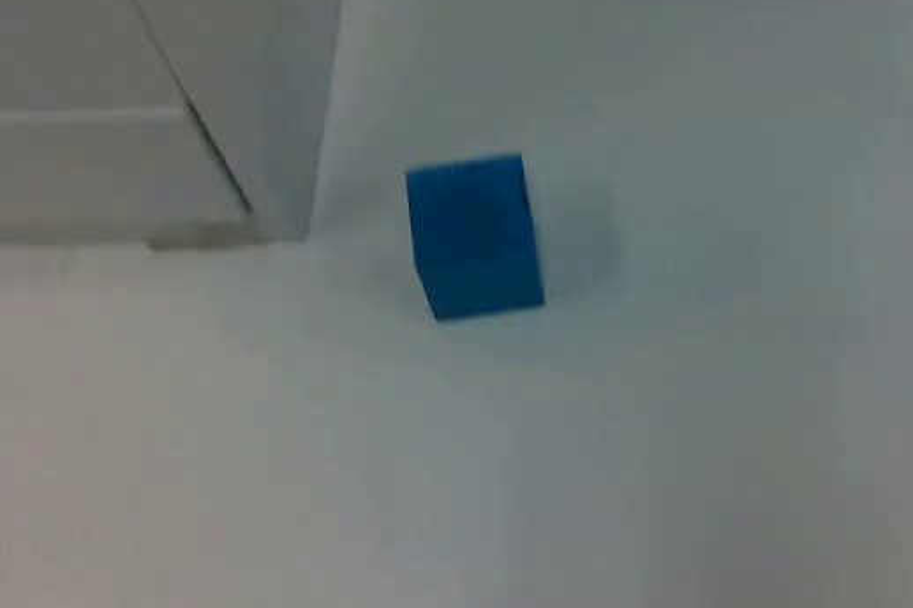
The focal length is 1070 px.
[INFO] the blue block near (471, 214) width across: 4.9 centimeters
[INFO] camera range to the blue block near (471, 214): 43.5 centimeters
